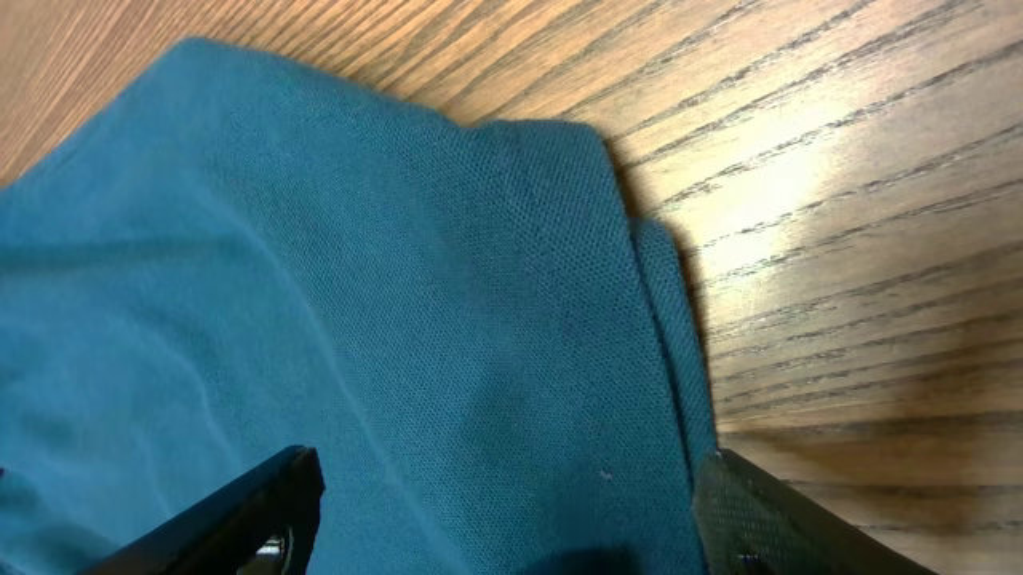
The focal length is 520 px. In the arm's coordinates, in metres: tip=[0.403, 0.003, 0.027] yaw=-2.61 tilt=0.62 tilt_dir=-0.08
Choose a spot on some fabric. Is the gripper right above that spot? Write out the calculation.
Fabric: pixel (328, 272)
Spot straight below the gripper: (569, 427)
Offset right in the image ≈ -0.075 m
Offset up in the image ≈ 0.032 m
Image right, in the arm's axes = (cos(yaw), sin(yaw)) = (cos(-2.61), sin(-2.61)) = (-0.862, -0.507)
Image up, in the arm's axes = (-sin(yaw), cos(yaw)) = (0.507, -0.862)
Move = offset right × image right + offset up × image up = -0.075 × (-0.862, -0.507) + 0.032 × (0.507, -0.862) = (0.081, 0.010) m
Goal = tip + move = (0.403, 0.003) + (0.081, 0.010) = (0.484, 0.013) m
Distance to move = √(0.081² + 0.010²) = 0.082 m
Lined up (within 0.02 m)? 0.082 ≥ 0.02, so no
